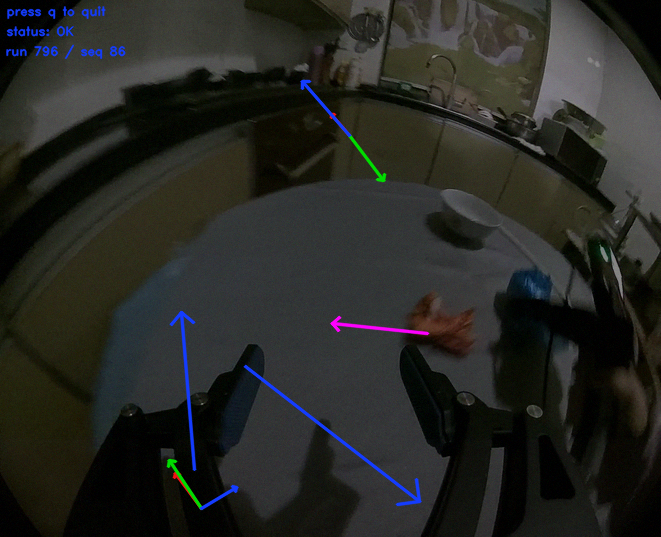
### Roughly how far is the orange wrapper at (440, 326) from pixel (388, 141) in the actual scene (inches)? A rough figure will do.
47

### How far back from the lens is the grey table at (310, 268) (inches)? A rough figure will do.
12

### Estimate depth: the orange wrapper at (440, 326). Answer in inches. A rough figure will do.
9

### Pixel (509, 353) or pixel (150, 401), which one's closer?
pixel (150, 401)

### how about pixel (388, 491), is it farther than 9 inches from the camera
No

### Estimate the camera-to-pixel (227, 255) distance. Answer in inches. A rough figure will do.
12

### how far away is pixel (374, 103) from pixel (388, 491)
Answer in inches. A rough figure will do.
54

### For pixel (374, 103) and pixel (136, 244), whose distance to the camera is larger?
pixel (374, 103)

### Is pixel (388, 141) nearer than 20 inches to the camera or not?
No

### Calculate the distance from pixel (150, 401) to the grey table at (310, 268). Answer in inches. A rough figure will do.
9

